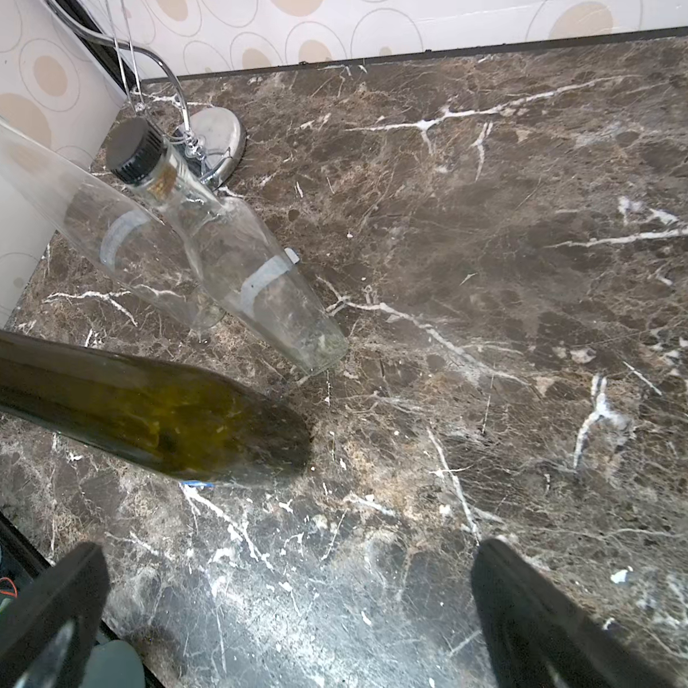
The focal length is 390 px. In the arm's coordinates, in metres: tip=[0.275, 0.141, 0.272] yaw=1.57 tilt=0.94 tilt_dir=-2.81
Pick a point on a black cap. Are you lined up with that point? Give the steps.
Black cap: at (136, 151)
Spot straight below the gripper: (420, 532)
Gap right in the picture: about -0.074 m
Gap up in the picture: about 0.152 m
Picture right, in the arm's axes = (cos(yaw), sin(yaw)) = (cos(1.57), sin(1.57)) = (0.001, 1.000)
Picture up, in the arm's axes = (-sin(yaw), cos(yaw)) = (-1.000, 0.001)
Move = gap right * picture right + gap up * picture up = -0.074 * (0.001, 1.000) + 0.152 * (-1.000, 0.001) = (-0.152, -0.074) m
New position = tip + move = (0.275, 0.141) + (-0.152, -0.074) = (0.123, 0.067) m
Length of the move = sqrt((-0.152)^2 + (-0.074)^2) = 0.169 m
Lined up (within 0.02 m)? 0.169 >= 0.02, so no
